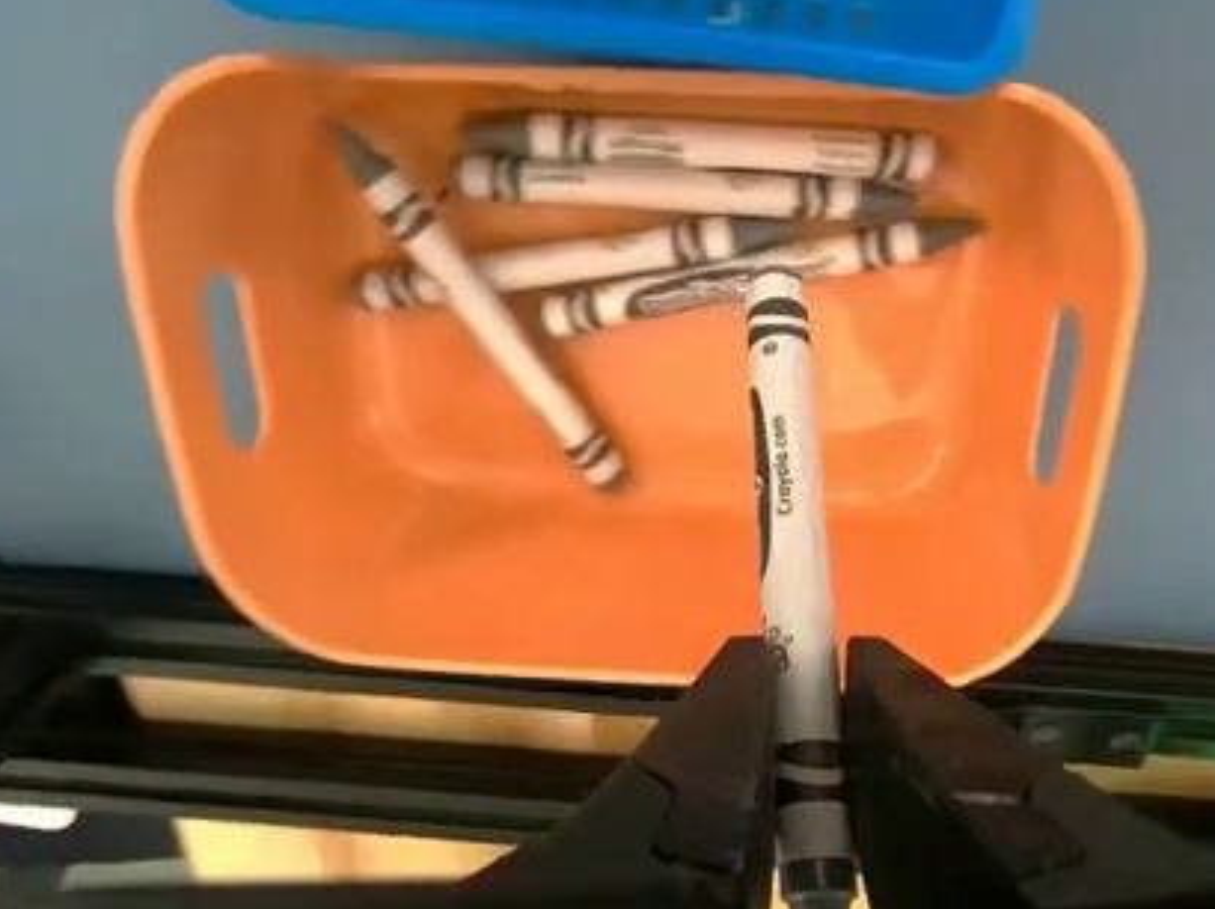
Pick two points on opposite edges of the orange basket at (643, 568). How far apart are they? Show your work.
True span ≈ 15.5 cm
Opposite edges: (144, 359), (1118, 392)
Span in the image = sqrt((1118 - 144)^2 + (392 - 359)^2) = 975 px
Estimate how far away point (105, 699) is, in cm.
27.6
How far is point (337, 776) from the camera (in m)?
0.274
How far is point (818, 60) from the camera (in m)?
0.131
